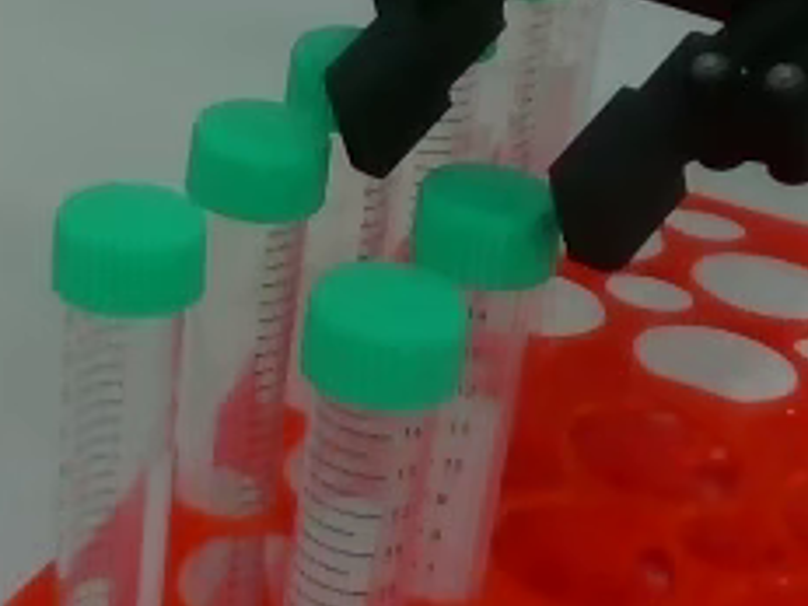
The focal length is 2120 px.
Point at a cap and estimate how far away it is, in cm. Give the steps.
Location: (484, 222)
Opposite edges: (414, 227), (557, 227)
Span in pixels = 557 - 414 = 143 px
Physical span ≈ 2.0 cm
Depth = focal length * physical span / span in pixels = 2120 * 2.0 / 143 = 29.7 cm
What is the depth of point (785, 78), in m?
0.30
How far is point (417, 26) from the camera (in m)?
0.34
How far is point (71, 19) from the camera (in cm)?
65.8
